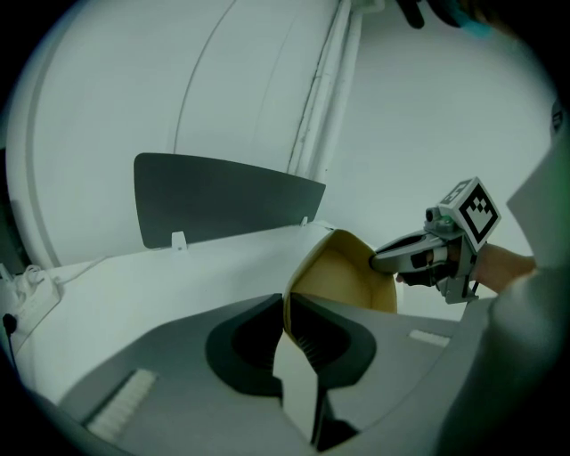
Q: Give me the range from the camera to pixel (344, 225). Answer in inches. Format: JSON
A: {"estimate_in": 34.3}
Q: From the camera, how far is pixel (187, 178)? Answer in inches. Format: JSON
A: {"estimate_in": 10.6}
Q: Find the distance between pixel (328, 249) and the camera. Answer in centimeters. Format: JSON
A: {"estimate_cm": 19.0}
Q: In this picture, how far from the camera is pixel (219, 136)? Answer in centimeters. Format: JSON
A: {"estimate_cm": 37.2}
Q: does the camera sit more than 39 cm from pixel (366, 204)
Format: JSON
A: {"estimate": true}
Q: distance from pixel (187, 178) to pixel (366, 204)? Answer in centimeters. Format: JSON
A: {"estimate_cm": 88.8}
